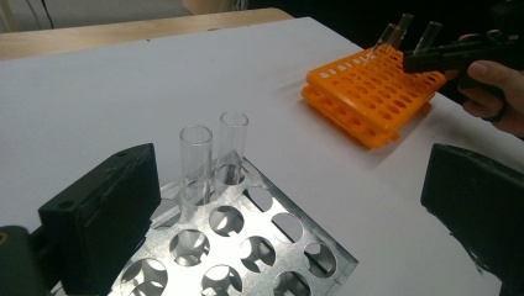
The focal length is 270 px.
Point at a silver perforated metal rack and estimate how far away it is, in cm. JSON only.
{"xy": [241, 244], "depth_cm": 13.6}
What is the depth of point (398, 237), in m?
0.255
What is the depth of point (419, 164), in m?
0.338
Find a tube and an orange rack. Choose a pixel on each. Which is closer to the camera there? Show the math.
Tube: pixel (195, 133), depth ≈ 12.7 cm
Orange rack: pixel (361, 91), depth ≈ 34.7 cm
Depths: 12.7 < 34.7
Closer to the camera: tube
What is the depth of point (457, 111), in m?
0.460
